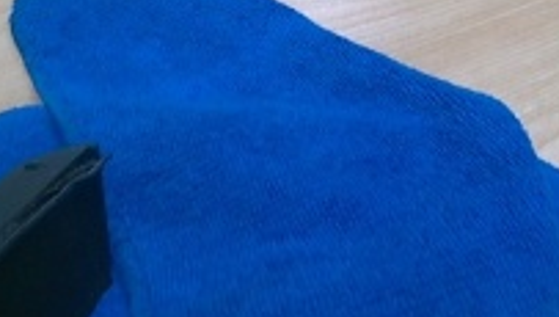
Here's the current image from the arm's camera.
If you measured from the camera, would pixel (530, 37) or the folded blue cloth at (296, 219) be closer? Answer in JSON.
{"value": "folded blue cloth at (296, 219)"}
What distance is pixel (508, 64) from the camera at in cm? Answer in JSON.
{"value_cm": 21.3}
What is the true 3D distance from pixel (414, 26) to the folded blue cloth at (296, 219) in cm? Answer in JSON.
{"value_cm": 10.2}
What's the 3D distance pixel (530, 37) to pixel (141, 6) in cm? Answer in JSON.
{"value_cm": 14.6}
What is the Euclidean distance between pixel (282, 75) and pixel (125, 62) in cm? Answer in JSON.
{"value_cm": 5.4}
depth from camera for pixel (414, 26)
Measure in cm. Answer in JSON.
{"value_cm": 22.4}
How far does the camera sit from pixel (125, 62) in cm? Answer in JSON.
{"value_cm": 20.5}
